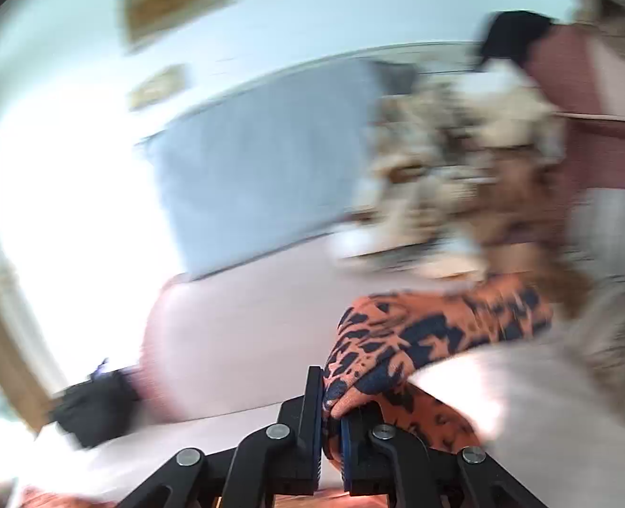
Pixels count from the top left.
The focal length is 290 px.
Measured from the camera, the surface at (132,385) is 51.4 cm away.
Measured from the camera, the surface at (390,170) is 46.8 cm away.
The Euclidean distance from the surface at (132,385) to the surface at (550,274) measures 80.8 cm.
In this image, the depth of the surface at (358,223) is roughly 45.7 cm.
Relative to the camera, the surface at (553,162) sits at a depth of 33.7 cm.
The distance from the camera to the surface at (452,144) comes out to 47.3 cm.
Of the surface at (493,224) and the surface at (550,274), the one sitting further away is the surface at (493,224).
A string stretched from the surface at (452,144) to the surface at (553,162) would measure 19.0 cm.
